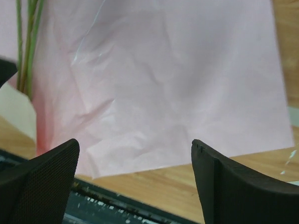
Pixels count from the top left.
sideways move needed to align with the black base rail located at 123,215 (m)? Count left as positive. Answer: 0.033
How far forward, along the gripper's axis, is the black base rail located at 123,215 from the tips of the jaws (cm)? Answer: 4.0
